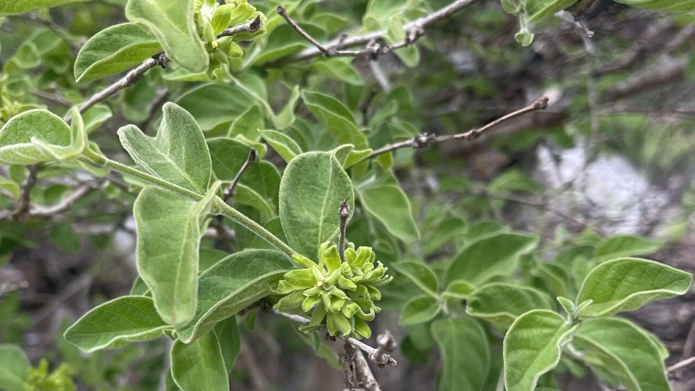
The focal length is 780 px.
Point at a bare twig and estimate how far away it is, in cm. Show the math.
Pixel: (469, 134)
Endpoints: (366, 156), (546, 106)
Apparent size = √((546 − 366)² + (156 − 106)²) = 187 px
Real size ≈ 5.0 cm
Depth = focal length × real size / apparent size = 780 × 5.0 / 187 = 20.9 cm
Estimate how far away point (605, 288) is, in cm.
19.3
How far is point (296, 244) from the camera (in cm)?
17.5
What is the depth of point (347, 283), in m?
0.165
